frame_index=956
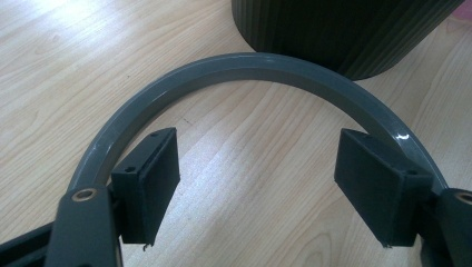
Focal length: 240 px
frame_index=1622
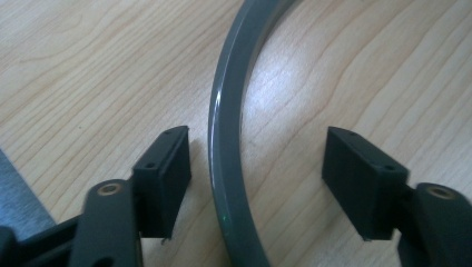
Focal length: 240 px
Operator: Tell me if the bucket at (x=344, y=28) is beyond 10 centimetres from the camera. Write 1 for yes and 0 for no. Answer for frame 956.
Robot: 1
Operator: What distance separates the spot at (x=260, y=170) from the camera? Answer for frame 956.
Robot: Approx. 18.5 centimetres.
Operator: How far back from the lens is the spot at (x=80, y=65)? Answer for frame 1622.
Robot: Approx. 12.5 centimetres.
